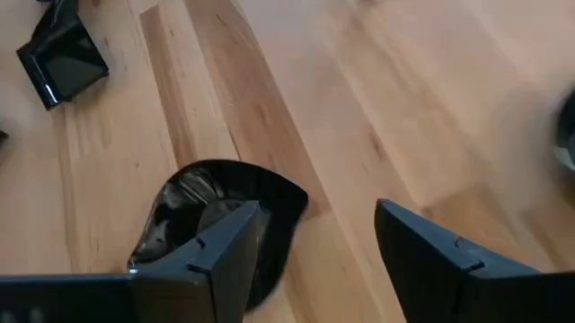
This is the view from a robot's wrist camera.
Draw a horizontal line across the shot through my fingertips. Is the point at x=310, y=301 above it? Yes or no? No.
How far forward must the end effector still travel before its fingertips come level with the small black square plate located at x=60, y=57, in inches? 6.4 in.
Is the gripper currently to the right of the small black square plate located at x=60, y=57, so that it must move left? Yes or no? Yes.
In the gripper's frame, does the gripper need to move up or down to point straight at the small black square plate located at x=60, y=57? Up.
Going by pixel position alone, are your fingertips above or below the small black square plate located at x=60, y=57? Below.
